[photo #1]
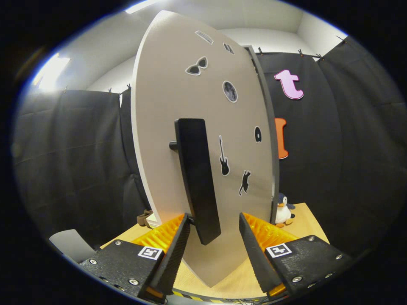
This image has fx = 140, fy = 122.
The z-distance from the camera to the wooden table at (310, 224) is 46.2 cm.
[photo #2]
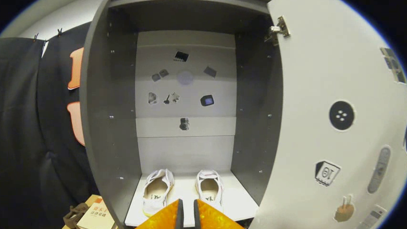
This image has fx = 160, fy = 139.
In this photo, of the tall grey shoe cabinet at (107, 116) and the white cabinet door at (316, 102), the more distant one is the tall grey shoe cabinet.
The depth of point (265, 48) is 32.3 cm.
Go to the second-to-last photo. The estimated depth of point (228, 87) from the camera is 22.1 cm.
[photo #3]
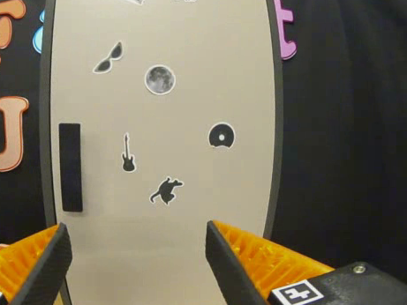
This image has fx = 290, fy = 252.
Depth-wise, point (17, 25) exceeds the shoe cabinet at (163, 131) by 38.6 cm.
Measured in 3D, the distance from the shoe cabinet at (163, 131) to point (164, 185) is 9.2 cm.
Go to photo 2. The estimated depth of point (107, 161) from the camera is 24.2 cm.
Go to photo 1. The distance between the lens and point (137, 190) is 108.2 cm.
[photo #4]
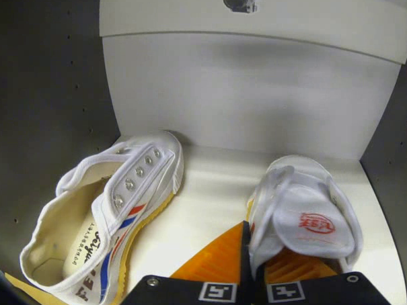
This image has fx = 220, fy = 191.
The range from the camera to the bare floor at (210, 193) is 23.0 cm.
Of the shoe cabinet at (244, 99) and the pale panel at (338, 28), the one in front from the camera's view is the pale panel.
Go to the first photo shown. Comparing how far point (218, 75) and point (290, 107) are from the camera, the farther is point (290, 107).
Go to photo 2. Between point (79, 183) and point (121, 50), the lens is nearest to point (121, 50).
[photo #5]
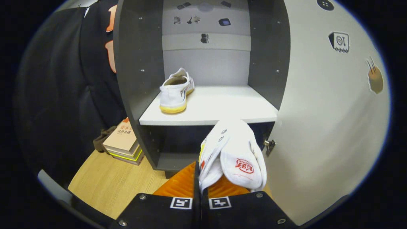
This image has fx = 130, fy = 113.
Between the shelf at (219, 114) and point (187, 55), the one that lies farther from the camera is point (187, 55).
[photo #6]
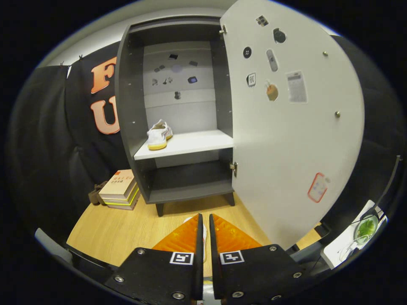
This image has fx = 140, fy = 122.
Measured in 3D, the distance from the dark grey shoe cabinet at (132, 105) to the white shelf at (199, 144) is 28.7 cm.
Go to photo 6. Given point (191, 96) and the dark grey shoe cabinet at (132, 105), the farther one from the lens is point (191, 96).
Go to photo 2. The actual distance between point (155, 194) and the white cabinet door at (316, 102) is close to 38.0 cm.
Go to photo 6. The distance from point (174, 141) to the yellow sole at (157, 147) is 10.1 cm.
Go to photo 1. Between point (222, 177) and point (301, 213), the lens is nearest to point (222, 177).
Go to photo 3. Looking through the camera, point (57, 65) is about 34.4 cm away.
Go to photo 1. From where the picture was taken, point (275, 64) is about 71.1 cm away.
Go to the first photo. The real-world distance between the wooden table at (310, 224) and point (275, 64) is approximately 121.2 cm.
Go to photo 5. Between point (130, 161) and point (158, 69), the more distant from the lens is point (130, 161).
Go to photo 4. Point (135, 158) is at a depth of 17.4 cm.
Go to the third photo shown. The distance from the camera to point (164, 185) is 42.4 cm.
